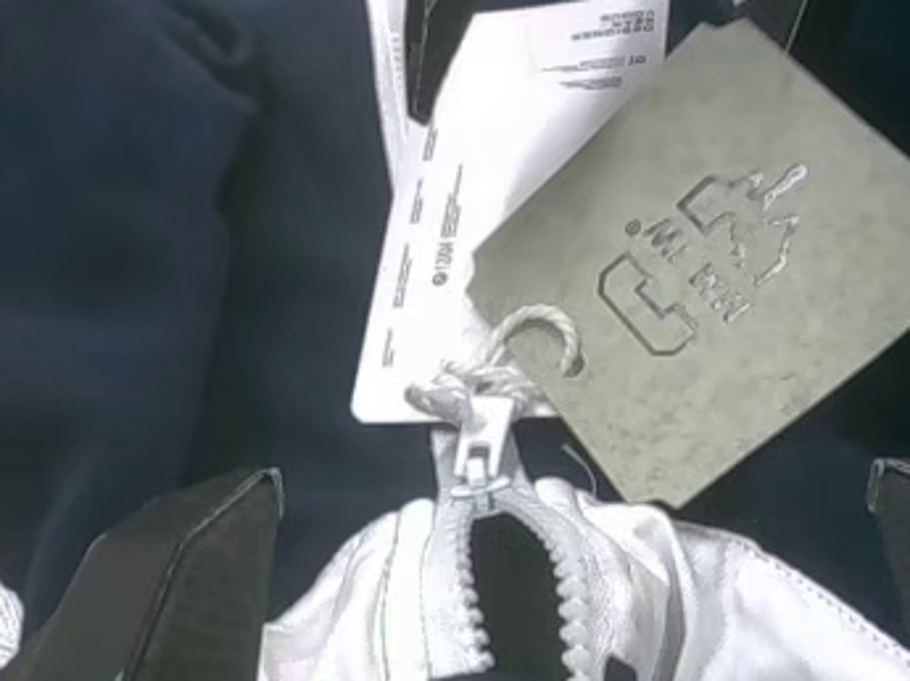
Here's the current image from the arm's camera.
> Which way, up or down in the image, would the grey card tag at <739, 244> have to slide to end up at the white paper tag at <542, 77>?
up
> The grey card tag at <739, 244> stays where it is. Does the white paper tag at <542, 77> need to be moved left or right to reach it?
right
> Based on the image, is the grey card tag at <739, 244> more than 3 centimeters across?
yes
